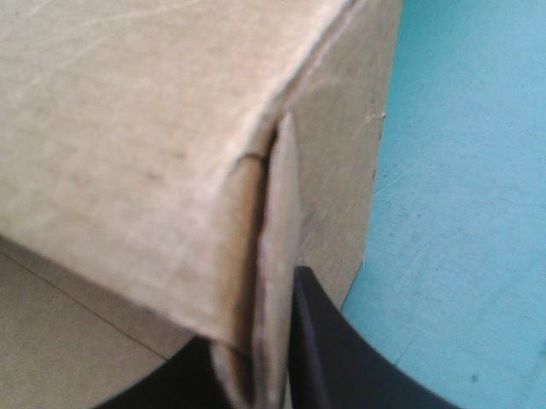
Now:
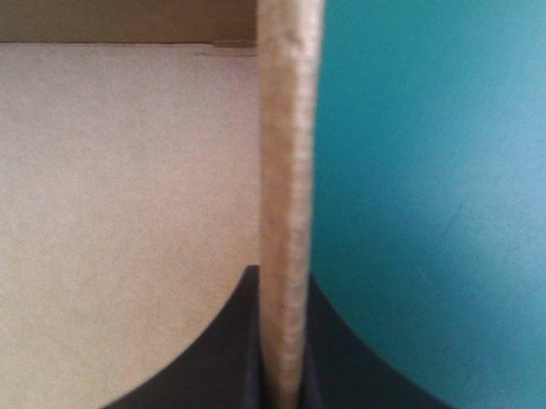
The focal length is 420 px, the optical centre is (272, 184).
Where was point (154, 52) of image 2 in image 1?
out of view
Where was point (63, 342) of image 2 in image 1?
out of view
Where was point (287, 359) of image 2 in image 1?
moved
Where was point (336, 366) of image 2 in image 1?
on the gripper
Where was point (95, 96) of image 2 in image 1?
out of view
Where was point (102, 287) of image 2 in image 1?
out of view
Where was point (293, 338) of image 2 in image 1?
moved
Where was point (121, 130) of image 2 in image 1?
out of view
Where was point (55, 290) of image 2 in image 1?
out of view
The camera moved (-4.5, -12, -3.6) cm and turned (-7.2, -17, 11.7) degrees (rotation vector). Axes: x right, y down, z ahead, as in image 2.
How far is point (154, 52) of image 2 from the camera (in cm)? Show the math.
In image 1: out of view, so can't triangulate
Estimated depth ≈ 16.7 cm
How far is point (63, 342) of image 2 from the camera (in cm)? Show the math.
In image 1: out of view, so can't triangulate
Estimated depth ≈ 19.0 cm
